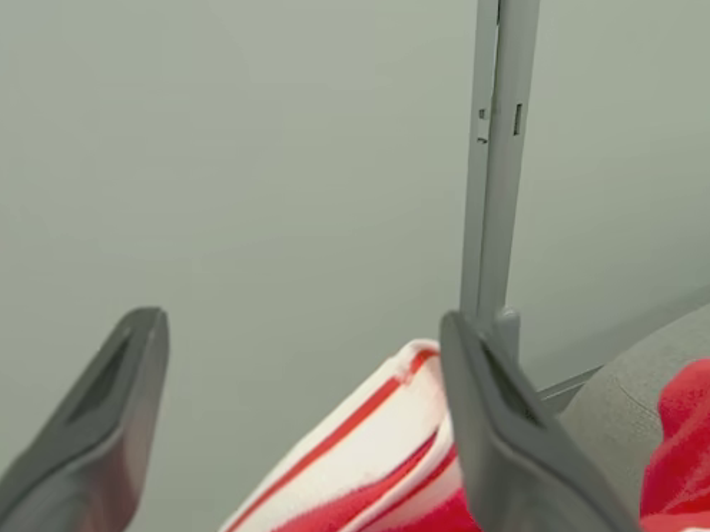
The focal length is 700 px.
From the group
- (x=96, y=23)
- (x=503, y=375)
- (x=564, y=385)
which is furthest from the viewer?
(x=564, y=385)

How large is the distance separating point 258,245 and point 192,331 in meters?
0.103

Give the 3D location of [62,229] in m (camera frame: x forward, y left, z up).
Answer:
(0.547, 0.237, 0.031)

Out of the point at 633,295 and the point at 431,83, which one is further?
the point at 633,295

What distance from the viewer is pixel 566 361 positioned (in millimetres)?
1014

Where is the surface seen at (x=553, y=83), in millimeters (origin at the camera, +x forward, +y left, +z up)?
(802, -218, 202)

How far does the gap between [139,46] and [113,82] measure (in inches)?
1.34

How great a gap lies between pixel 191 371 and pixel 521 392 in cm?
60.7

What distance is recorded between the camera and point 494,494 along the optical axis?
0.087 m

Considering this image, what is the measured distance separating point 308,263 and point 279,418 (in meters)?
0.181

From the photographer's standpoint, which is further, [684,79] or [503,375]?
[684,79]

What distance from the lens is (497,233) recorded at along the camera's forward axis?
84.4 cm

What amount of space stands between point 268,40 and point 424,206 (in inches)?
10.14

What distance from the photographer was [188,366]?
26.04 inches

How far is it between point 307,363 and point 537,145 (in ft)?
1.194

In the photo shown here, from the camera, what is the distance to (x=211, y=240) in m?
0.630

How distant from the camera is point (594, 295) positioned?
0.993m

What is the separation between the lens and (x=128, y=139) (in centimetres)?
55.3

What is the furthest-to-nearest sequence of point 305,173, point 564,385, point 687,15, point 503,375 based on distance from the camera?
point 564,385
point 687,15
point 305,173
point 503,375

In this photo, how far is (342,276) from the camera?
0.732 meters

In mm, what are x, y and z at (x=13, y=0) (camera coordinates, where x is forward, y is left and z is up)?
(468, 237, 186)

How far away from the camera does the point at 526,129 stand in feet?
2.649
